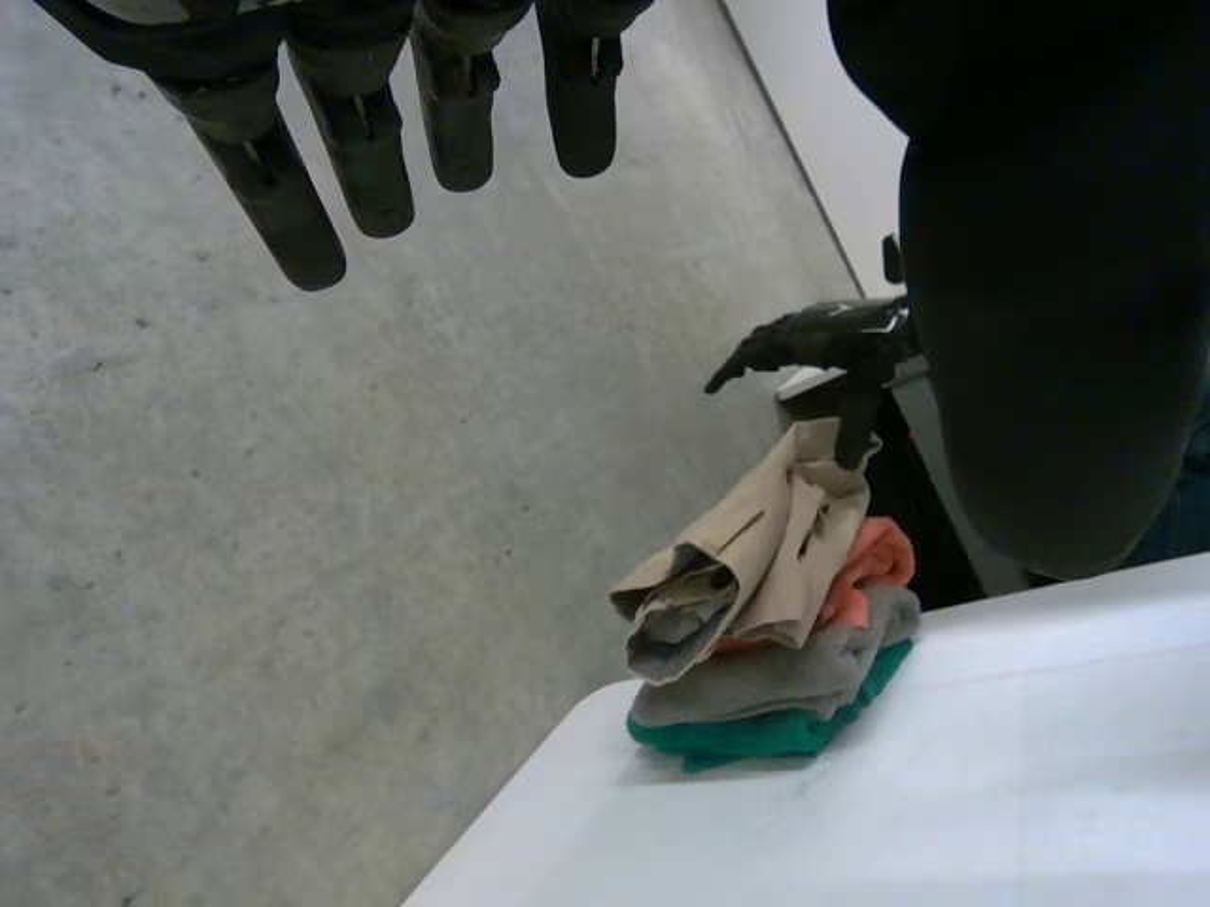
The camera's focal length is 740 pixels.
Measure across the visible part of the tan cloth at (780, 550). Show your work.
Physical size ≈ 24.2 cm
Endpoints: (643, 676), (862, 476)
Apparent size = √((862 − 643)² + (676 − 476)²) = 297 px
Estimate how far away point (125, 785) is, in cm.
56.3
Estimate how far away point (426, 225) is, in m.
1.03
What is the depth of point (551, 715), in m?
0.91
